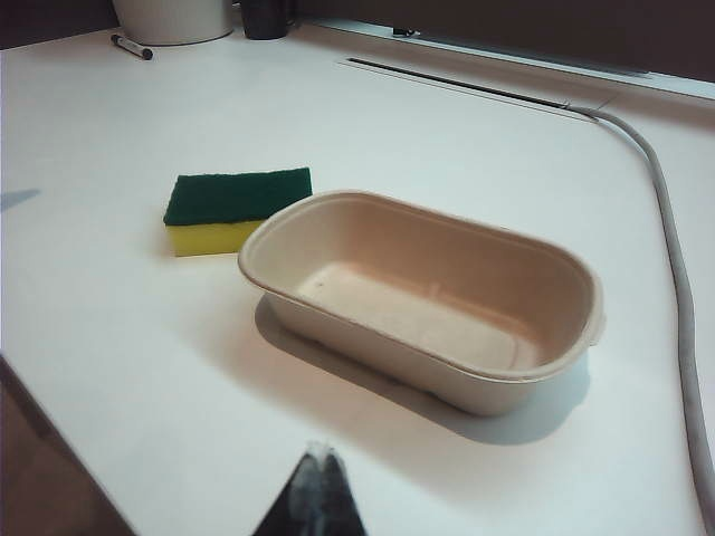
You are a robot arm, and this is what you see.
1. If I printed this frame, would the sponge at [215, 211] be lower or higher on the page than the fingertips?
higher
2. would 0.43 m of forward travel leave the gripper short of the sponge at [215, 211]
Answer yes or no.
no
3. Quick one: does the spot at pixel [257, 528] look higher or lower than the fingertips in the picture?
lower
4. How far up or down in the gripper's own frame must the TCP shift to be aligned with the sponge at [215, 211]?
down: 2.8 in
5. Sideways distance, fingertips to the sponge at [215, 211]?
left: 4.0 in
